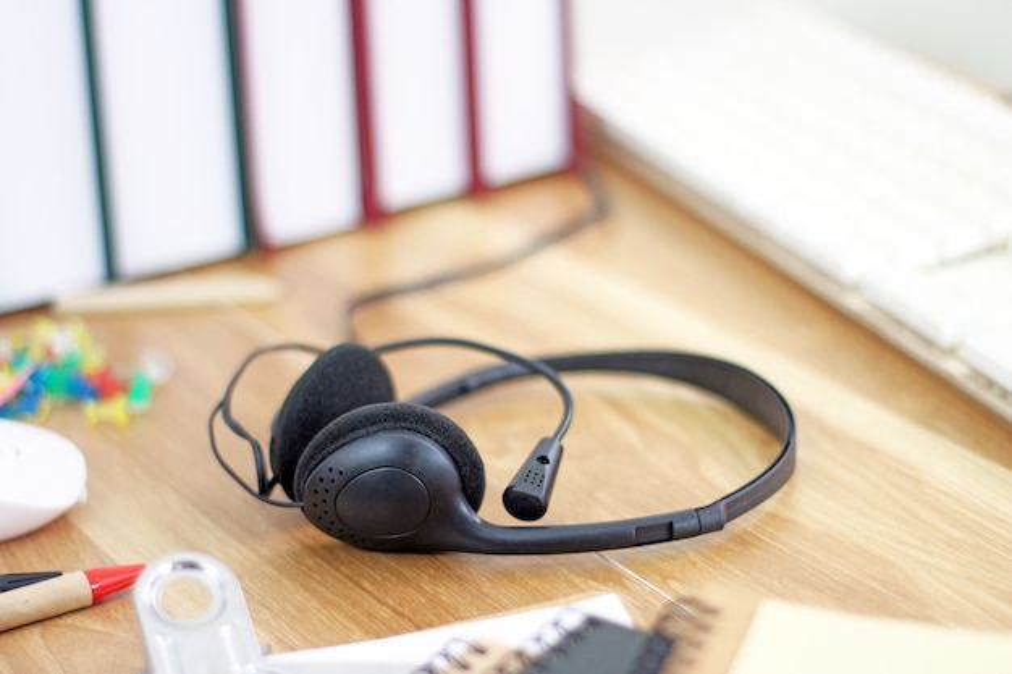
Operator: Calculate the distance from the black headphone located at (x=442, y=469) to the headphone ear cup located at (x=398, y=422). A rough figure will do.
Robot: 2 cm
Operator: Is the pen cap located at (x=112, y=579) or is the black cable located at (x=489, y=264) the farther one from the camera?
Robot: the black cable
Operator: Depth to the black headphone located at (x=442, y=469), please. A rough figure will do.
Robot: 70 cm
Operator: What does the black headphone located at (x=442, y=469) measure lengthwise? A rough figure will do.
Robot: 19 cm
